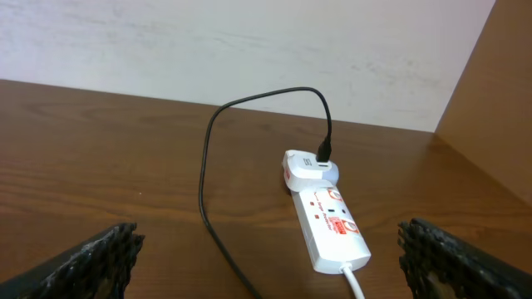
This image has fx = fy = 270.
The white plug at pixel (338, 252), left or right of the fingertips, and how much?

7.4 centimeters right

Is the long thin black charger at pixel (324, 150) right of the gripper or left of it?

right

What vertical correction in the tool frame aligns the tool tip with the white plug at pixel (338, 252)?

13.5 centimeters down

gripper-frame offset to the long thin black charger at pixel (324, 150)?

7.8 centimeters right / 7.9 centimeters down / 24.9 centimeters forward

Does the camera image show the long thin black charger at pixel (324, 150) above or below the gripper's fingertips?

above

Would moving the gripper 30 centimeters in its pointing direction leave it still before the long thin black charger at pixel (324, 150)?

no

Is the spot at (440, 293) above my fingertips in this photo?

no

